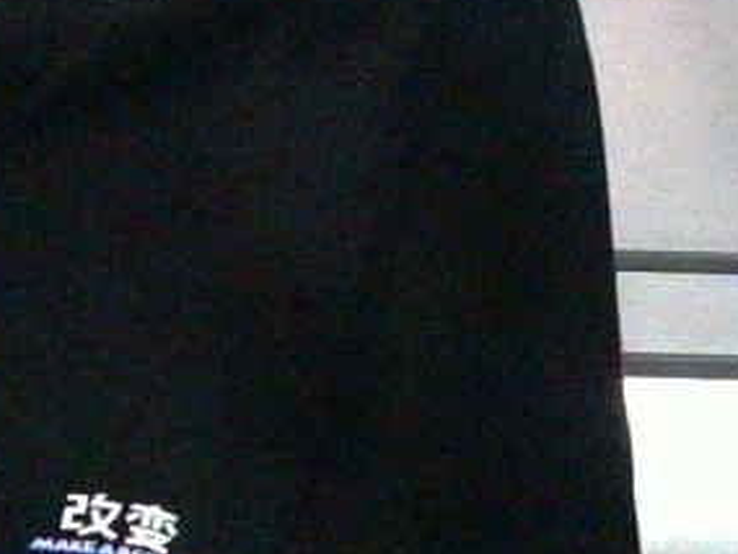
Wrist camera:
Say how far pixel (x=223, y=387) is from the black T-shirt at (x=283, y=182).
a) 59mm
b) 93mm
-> a)
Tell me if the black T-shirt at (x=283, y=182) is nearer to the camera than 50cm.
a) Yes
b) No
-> a)
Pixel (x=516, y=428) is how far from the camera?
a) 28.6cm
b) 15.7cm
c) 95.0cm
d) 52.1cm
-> a)
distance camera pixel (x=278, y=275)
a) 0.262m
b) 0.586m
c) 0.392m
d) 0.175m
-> a)
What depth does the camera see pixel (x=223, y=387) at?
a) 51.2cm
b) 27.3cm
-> b)
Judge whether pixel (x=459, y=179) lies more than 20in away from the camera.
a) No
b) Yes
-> a)
